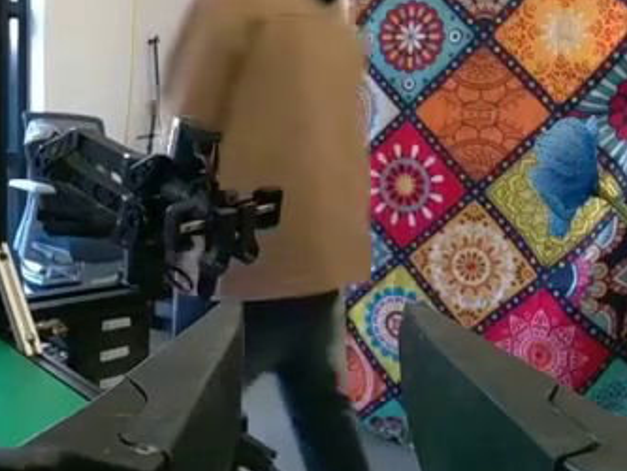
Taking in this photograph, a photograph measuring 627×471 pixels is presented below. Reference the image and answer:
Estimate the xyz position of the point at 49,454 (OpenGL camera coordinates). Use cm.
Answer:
(-1.6, -1.3, -3.6)

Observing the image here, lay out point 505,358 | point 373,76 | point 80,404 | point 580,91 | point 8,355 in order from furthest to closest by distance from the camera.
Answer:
point 373,76 > point 580,91 > point 8,355 > point 80,404 > point 505,358

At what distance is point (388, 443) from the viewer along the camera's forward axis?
2349mm

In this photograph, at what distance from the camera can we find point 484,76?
1.94 metres

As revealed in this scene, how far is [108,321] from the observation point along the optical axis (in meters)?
0.89

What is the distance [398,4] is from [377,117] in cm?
38.0

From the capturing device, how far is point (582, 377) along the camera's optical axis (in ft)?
6.04

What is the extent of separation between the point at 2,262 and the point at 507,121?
1.58 meters

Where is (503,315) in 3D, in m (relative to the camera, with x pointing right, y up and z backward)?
(0.596, -0.251, -1.977)

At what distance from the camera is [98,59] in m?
3.33

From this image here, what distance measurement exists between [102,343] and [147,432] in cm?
88.4

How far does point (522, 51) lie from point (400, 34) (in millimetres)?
408

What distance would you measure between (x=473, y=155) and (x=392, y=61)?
42.6 cm

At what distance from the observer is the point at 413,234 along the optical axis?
2135mm

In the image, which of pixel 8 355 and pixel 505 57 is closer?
pixel 8 355

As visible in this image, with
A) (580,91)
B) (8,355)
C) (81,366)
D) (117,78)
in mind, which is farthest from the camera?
(117,78)

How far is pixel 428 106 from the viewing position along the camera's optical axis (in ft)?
6.71

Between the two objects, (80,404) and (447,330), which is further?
(80,404)

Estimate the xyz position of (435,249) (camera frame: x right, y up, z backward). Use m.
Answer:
(0.408, -0.046, -2.090)

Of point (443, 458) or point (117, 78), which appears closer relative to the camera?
point (443, 458)

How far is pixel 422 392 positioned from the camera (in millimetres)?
93

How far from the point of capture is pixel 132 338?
0.92 meters

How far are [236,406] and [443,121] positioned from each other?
2024 mm
